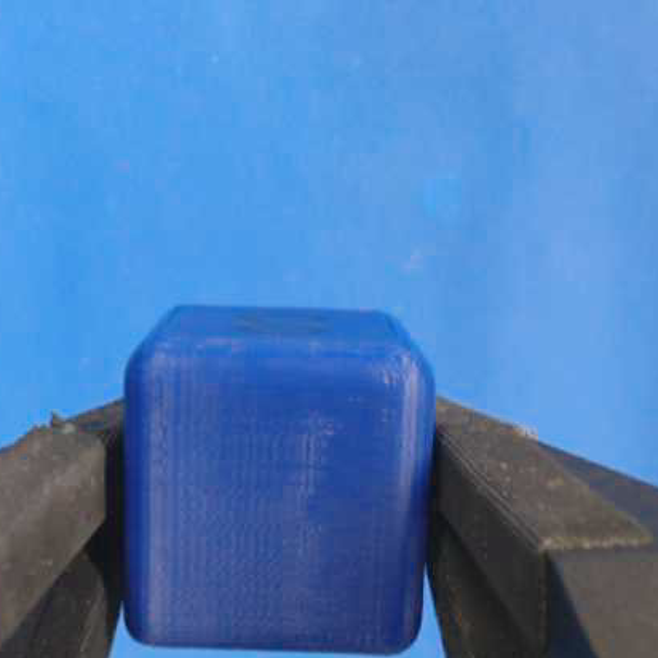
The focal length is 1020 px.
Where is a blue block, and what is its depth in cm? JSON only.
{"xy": [275, 479], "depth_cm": 12.2}
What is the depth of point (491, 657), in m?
0.12
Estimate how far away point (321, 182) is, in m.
0.30
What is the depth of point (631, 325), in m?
0.31
